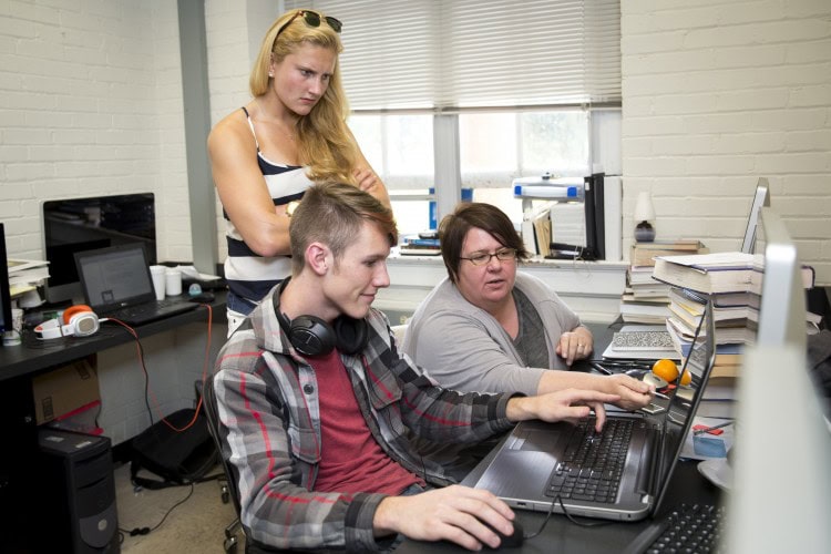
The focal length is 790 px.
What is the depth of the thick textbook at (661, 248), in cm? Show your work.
Endpoints: (629, 255), (707, 250)
Actual size ≈ 28.8 cm
Size in pixels = √((707 − 629)² + (255 − 250)²) = 78 px
Depth = focal length × actual size ÷ size in pixels = 790 × 28.8 ÷ 78 = 291.7 cm
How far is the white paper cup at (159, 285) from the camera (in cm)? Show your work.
Endpoints: (158, 265), (158, 300)
Actual size ≈ 15.8 cm
Size in pixels = 300 − 265 = 35 px
Depth = focal length × actual size ÷ size in pixels = 790 × 15.8 ÷ 35 = 356.6 cm
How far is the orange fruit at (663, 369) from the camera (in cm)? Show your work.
Endpoints: (651, 371), (678, 371)
Actual size ≈ 6.6 cm
Size in pixels = 678 − 651 = 27 px
Depth = focal length × actual size ÷ size in pixels = 790 × 6.6 ÷ 27 = 193.1 cm
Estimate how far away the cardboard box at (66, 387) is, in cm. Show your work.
Endpoints: (33, 402), (98, 380)
Actual size ≈ 28.1 cm
Size in pixels = √((98 − 33)² + (402 − 380)²) = 69 px
Depth = focal length × actual size ÷ size in pixels = 790 × 28.1 ÷ 69 = 321.7 cm
